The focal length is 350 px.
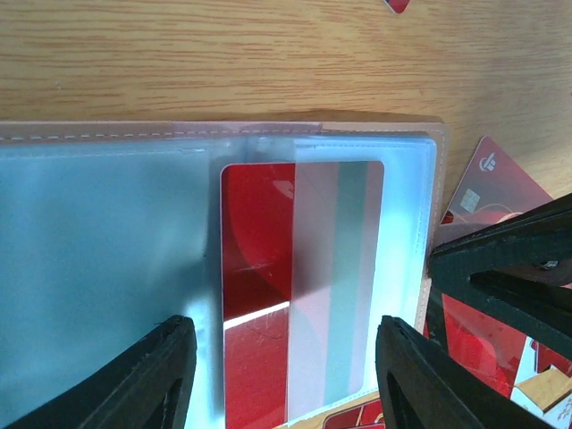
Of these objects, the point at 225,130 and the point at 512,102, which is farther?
the point at 512,102

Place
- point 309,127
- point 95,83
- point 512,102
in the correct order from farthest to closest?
point 512,102, point 309,127, point 95,83

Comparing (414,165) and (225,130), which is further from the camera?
(414,165)

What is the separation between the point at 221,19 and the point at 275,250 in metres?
0.06

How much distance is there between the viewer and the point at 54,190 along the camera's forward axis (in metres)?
0.08

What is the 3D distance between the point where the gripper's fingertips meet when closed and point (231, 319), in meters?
0.02

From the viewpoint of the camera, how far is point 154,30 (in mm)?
81

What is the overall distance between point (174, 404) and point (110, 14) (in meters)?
0.09

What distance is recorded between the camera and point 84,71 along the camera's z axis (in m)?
0.08

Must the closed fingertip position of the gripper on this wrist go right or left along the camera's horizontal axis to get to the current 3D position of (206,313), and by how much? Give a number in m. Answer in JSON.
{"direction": "left", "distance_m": 0.023}

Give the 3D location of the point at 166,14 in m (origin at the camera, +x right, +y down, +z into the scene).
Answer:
(-0.027, -0.046, 0.082)

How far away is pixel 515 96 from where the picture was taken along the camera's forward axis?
147 millimetres

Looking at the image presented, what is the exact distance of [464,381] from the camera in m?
0.06

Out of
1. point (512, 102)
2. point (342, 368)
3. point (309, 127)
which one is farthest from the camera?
point (512, 102)

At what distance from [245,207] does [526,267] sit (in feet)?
0.37

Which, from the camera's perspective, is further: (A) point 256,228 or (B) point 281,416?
(B) point 281,416

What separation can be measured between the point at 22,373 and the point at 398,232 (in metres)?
0.12

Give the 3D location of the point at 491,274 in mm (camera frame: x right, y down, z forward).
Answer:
(81, 25, 135)

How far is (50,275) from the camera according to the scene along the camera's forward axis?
8.1 cm

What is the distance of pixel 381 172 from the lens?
0.11 meters

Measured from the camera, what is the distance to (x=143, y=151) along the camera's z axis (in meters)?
0.08

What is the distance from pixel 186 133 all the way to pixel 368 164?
0.184 ft

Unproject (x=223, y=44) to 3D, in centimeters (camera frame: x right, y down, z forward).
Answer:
(-1.5, -4.3, 8.9)

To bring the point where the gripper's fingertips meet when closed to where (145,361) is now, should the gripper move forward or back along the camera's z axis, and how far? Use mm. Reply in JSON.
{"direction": "back", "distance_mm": 26}

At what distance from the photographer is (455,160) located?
14.0 cm

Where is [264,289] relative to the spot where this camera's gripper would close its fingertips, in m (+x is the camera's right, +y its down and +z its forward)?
(-0.006, -0.012, 0.005)

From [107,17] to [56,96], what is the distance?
21 millimetres
